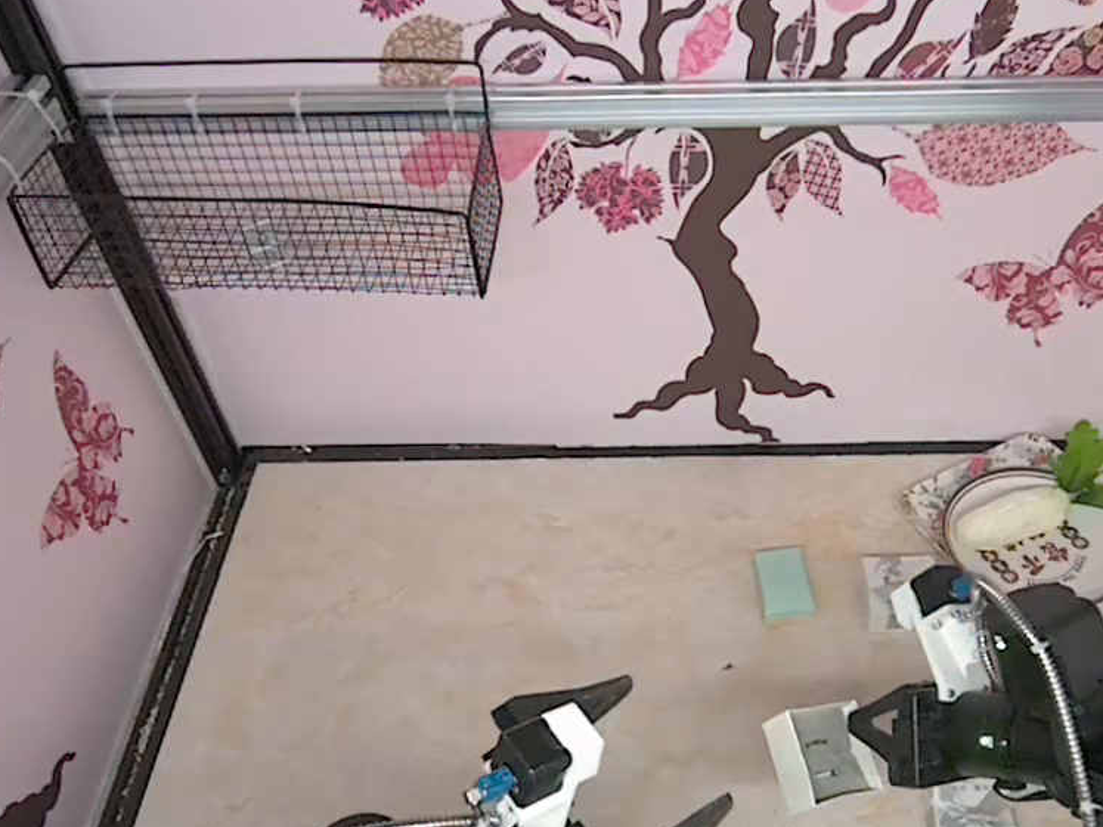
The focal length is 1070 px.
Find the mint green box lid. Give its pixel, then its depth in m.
(784, 591), 1.074 m
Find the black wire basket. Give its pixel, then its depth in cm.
(307, 177), 96.9 cm
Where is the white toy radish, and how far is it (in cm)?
(1078, 464), 116.8 cm
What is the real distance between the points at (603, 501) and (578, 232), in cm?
29.4
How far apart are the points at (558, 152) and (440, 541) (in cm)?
41.9
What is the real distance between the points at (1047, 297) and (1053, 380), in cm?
10.5
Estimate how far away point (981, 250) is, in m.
1.09
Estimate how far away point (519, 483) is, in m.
1.21
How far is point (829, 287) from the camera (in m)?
1.13
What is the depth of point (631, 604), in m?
1.10
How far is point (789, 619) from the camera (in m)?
1.06
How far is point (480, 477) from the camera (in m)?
1.22
